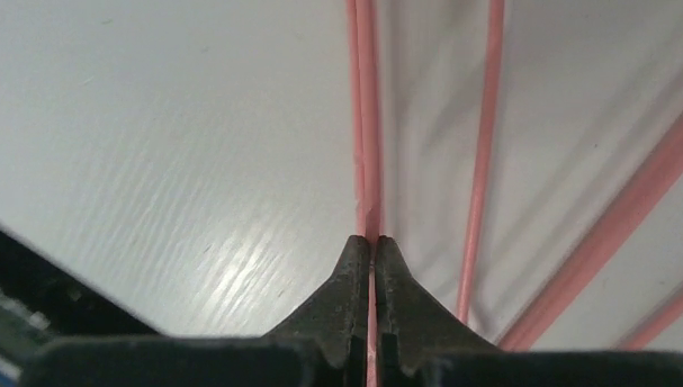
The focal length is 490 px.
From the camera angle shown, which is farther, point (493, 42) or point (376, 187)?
point (376, 187)

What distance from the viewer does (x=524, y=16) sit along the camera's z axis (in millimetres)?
138

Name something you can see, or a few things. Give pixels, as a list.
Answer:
- thin pink hanger wire (365, 122)

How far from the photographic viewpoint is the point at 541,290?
17.6 centimetres

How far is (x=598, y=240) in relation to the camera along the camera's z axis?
0.530 ft

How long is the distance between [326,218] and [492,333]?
0.264ft

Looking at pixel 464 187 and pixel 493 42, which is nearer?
pixel 493 42

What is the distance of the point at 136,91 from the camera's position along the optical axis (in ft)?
0.611

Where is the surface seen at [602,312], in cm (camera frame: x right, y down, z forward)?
(9.7, 4.4, 17.3)

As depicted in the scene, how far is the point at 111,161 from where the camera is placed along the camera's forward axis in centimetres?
20.4

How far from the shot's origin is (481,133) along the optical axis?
0.516 feet

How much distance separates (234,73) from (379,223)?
0.074 metres

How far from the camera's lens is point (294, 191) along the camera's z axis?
0.187 m

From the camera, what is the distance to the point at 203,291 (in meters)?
0.223

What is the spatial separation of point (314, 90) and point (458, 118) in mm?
50

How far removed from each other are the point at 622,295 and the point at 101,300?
0.232 m

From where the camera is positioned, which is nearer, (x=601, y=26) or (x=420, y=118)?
(x=601, y=26)

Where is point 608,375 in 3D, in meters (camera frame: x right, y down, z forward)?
(0.018, 0.012, 0.031)
